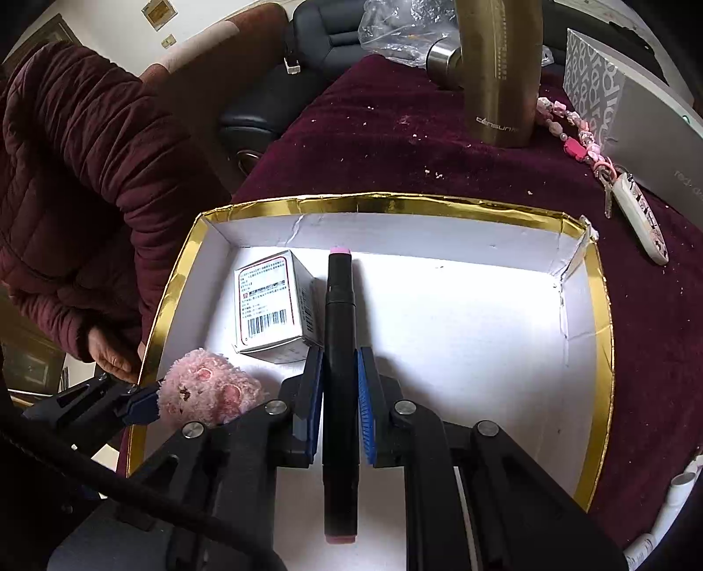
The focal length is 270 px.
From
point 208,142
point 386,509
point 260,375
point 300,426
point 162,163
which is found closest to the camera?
point 300,426

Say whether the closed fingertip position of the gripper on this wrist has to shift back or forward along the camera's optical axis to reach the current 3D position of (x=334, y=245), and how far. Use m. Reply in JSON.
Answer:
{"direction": "forward", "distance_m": 0.028}

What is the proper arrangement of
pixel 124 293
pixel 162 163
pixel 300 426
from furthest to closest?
pixel 124 293 > pixel 162 163 > pixel 300 426

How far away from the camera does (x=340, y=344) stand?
118 mm

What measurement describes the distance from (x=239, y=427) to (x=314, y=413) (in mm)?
24

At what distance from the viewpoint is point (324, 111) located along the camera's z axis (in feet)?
0.795

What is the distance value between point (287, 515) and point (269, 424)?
0.091 metres

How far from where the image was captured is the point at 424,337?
0.129m

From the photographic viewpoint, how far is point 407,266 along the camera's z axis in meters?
0.146

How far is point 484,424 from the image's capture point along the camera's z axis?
0.065 metres

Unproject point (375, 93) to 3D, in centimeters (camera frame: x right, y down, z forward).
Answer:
(4.1, -21.2, 23.7)

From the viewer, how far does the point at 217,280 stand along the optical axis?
0.570 ft

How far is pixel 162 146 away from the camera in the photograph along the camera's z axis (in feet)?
0.623

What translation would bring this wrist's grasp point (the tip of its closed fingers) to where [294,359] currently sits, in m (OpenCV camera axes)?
(-0.024, 0.001, 0.006)

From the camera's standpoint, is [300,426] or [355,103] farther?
[355,103]

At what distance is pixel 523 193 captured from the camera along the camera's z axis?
0.484 feet

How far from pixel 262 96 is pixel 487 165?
1098 millimetres

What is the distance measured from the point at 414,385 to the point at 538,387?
0.066 m

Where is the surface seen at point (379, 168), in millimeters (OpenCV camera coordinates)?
(31, -89, 188)

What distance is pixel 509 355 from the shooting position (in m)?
0.112

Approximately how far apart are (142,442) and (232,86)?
1.250 m

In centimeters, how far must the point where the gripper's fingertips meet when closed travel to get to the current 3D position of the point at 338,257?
5.5

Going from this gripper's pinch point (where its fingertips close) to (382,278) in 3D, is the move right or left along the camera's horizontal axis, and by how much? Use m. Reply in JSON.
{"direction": "right", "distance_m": 0.023}

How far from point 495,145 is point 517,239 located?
114 mm

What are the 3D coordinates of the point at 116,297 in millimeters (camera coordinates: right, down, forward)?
(-311, 13, 284)

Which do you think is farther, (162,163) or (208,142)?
(208,142)

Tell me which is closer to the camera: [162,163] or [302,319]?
[302,319]
